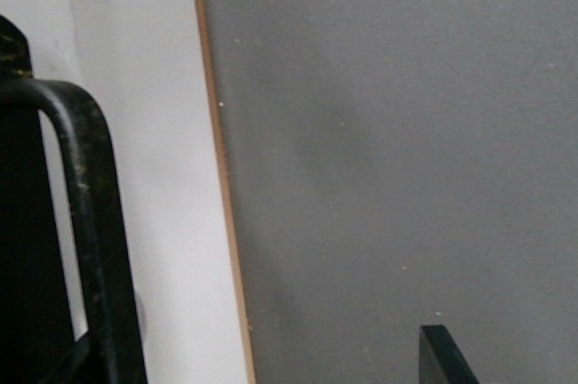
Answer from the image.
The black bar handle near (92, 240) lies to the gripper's left.
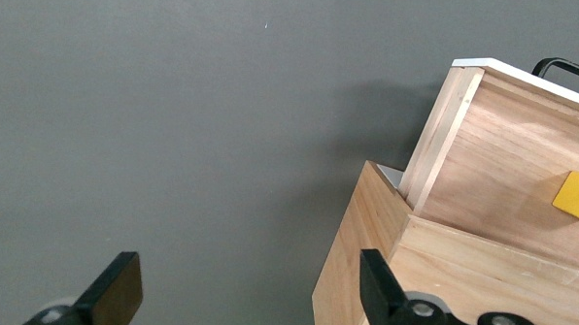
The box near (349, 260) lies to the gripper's right.
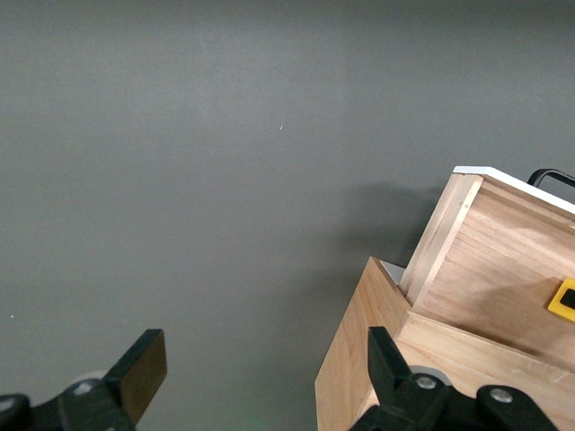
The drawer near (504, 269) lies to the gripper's right.
